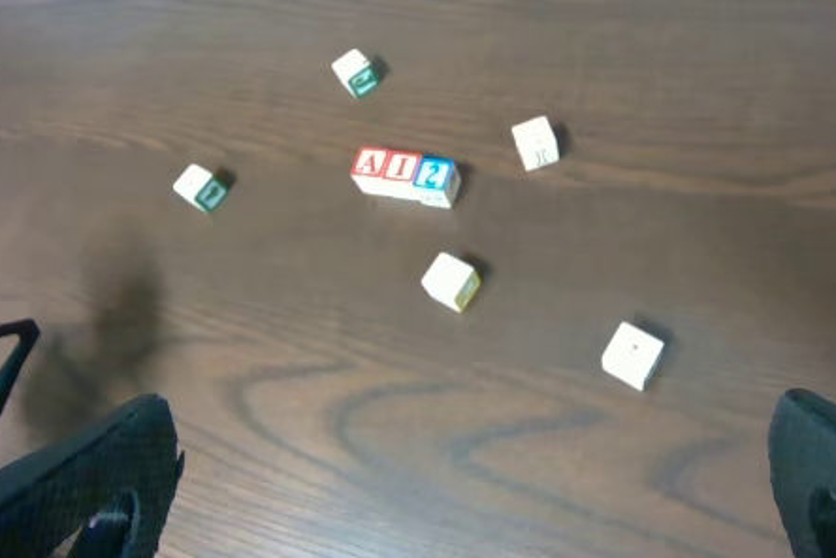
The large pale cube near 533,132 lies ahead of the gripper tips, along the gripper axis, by 16.7 inches.
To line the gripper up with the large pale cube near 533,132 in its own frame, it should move 2.2 inches to the right and 3.1 inches down.
